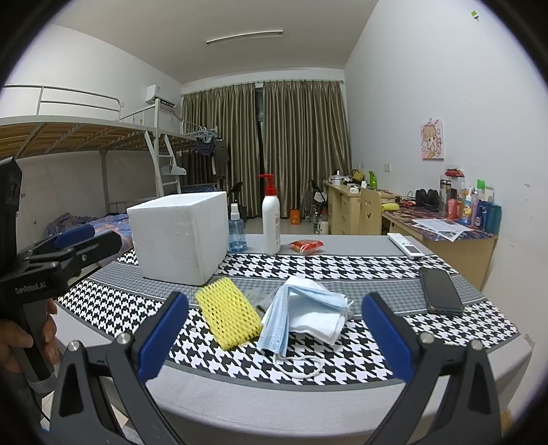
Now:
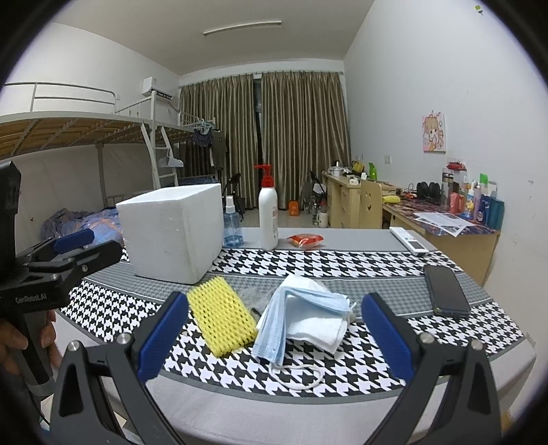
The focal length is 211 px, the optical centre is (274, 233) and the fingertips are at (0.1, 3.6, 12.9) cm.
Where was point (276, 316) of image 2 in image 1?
[280, 311]
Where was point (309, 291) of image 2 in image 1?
[310, 289]
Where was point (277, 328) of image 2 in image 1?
[281, 322]
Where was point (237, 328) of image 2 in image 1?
[243, 323]
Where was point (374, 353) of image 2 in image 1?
[371, 346]
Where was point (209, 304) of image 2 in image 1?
[217, 302]
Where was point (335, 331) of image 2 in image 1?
[333, 324]
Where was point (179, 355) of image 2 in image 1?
[189, 349]
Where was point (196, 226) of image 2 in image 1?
[203, 231]
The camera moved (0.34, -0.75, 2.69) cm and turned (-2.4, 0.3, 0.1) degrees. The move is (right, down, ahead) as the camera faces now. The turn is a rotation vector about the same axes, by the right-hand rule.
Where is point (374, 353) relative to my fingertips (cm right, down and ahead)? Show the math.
In image 1: (371, 346)
Lens distortion: too large to triangulate
Estimated depth ≈ 20.0 cm
Right of the camera ≈ 11.9 cm
Down from the camera ≈ 14.2 cm
Offset = (right, down, depth) - fingertips = (11.9, 14.2, 20.0) - (0.1, 3.6, 12.9) = (11.8, 10.6, 7.1) cm
Between the fingers? no
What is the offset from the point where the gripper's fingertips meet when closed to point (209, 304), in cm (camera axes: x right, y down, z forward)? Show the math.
In image 1: (217, 302)
Lens distortion: too large to triangulate
Estimated depth ≈ 26.9 cm
Right of the camera ≈ -9.0 cm
Down from the camera ≈ 9.8 cm
Offset = (right, down, depth) - fingertips = (-9.0, 9.8, 26.9) - (0.1, 3.6, 12.9) = (-9.1, 6.2, 14.0) cm
Between the fingers? no
